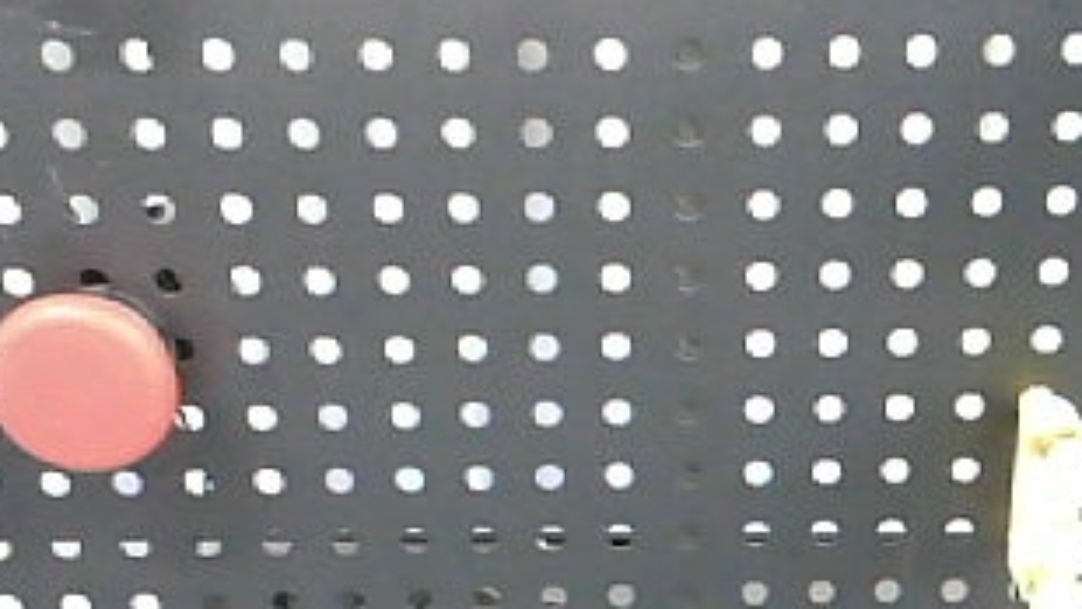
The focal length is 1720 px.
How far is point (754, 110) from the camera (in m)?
0.354
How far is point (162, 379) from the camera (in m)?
0.352
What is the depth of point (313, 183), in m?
0.358
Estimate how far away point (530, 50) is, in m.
0.348
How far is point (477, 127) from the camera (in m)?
0.355
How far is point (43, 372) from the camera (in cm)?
35.0
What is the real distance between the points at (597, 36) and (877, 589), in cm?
14.2
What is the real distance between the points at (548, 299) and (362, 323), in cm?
4.0
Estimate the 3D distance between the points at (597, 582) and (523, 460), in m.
0.035
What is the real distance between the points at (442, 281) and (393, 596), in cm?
7.8
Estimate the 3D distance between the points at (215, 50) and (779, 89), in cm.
11.4
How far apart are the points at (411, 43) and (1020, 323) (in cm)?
14.2
